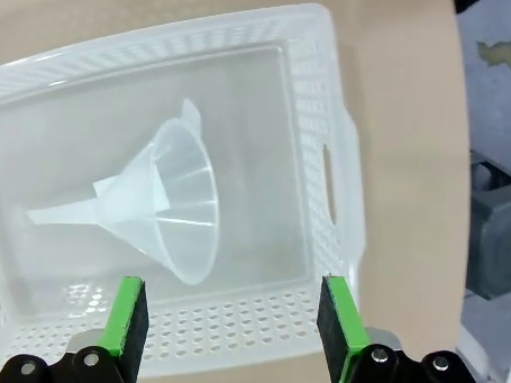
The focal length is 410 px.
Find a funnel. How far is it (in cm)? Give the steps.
Position in the image: (160, 203)
Edges: (120, 172), (199, 282)
Apparent span = √((199 - 120)² + (282 - 172)²) = 135 px
Physical span ≈ 10.5 cm
Distance from the camera = focal length × physical span / apparent span = 410 × 10.5 / 135 = 31.9 cm
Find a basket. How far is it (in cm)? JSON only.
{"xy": [328, 142], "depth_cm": 23.5}
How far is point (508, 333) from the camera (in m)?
1.477
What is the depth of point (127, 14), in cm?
26.5
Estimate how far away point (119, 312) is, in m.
0.126
